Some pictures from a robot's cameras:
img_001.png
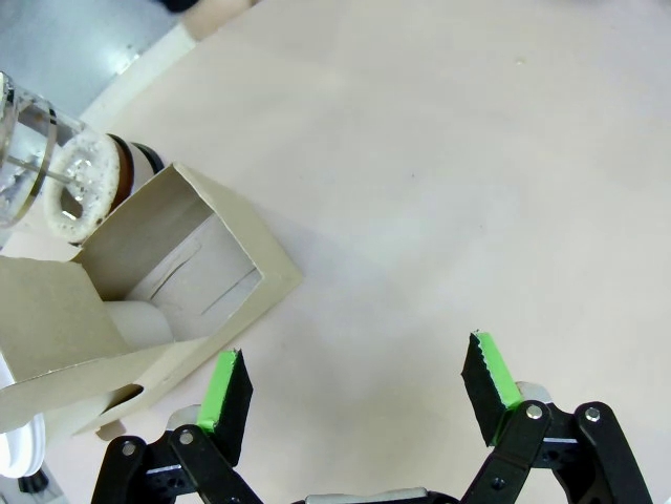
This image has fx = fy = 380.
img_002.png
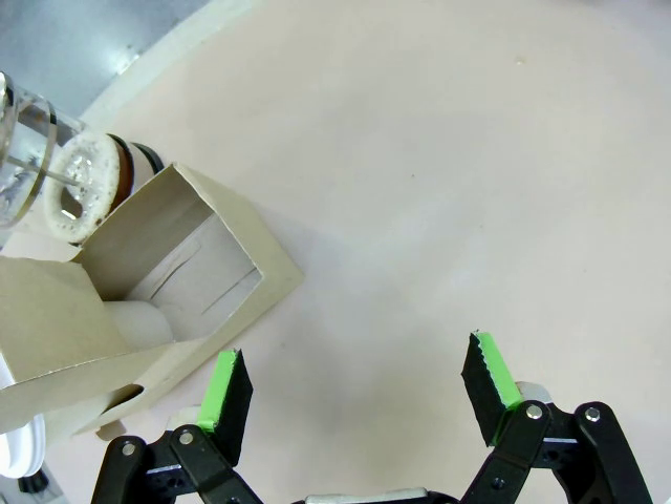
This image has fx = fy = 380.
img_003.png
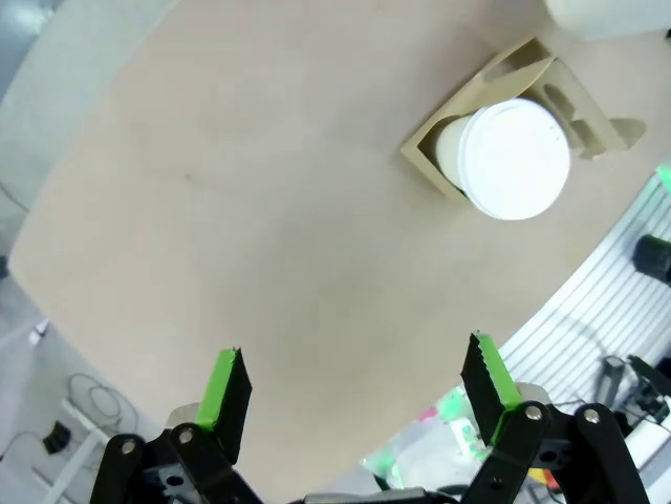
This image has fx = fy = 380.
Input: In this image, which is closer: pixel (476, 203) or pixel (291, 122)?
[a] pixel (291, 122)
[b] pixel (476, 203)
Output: b
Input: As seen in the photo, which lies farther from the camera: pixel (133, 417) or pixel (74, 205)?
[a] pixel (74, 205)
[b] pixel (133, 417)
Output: b
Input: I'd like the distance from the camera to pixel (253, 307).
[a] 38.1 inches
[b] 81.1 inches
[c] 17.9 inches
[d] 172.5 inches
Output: c
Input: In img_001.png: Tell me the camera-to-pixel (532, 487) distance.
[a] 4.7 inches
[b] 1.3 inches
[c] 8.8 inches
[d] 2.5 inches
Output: c
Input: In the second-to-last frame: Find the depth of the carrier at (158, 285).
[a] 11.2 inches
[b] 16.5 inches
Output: a
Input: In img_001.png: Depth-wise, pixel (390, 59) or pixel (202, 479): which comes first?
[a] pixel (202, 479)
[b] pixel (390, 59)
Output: a
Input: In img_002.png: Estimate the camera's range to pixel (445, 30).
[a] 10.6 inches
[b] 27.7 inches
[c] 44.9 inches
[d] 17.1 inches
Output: a
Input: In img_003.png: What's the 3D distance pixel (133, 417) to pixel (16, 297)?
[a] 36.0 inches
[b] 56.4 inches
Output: a
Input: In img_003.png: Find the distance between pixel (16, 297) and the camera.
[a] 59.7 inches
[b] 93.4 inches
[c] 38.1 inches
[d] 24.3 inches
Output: a
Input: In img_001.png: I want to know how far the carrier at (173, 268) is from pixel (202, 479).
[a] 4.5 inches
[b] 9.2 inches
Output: b
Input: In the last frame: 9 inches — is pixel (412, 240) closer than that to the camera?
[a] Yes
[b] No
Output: b
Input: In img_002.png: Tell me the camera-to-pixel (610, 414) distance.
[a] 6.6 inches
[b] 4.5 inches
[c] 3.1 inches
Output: c
